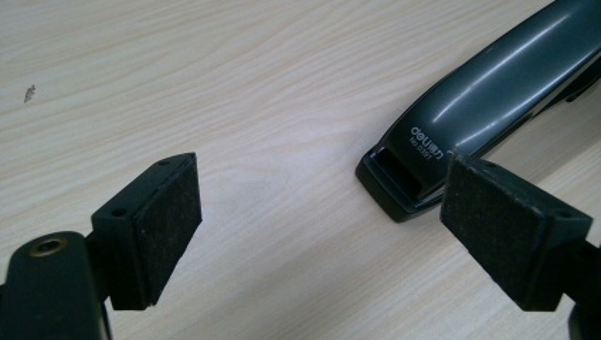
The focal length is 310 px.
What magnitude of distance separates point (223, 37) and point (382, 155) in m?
0.167

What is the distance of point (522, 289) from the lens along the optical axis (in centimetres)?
7.5

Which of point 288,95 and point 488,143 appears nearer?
point 488,143

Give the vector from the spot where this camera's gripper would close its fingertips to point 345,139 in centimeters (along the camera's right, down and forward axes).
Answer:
(2.1, -2.3, 10.1)

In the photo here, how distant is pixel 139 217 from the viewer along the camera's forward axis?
68 mm

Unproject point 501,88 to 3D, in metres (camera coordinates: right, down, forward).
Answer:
(0.102, -0.042, 0.156)

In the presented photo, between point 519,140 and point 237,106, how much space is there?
0.669 ft

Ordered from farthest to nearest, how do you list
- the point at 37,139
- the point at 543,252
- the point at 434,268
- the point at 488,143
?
the point at 37,139, the point at 434,268, the point at 488,143, the point at 543,252

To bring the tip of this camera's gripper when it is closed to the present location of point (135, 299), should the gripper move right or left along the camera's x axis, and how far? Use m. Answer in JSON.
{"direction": "left", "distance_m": 0.049}

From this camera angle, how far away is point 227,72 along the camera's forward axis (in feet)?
0.774

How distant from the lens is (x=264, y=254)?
0.571 feet

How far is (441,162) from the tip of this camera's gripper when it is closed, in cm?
7.3

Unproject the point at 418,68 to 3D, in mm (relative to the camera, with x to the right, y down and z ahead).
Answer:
(96, -82, 248)

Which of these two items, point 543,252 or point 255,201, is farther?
point 255,201

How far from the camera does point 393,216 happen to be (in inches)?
7.18

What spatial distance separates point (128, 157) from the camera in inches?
7.80

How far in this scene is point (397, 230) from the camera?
185 mm

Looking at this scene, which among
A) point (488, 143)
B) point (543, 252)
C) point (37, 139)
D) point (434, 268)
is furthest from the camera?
point (37, 139)

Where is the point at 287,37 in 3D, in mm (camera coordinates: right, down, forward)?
(-11, -111, 257)

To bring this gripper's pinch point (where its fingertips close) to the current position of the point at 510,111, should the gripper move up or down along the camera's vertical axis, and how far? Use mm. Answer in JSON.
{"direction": "up", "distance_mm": 31}

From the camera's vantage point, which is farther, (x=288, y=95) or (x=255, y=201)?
(x=288, y=95)

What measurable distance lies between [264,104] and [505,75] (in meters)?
0.147

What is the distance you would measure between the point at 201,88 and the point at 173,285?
0.138 metres

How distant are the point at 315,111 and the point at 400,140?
79 millimetres

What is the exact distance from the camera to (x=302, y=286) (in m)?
0.167

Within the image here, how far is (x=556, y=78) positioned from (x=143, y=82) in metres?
0.257

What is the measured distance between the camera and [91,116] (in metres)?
0.211
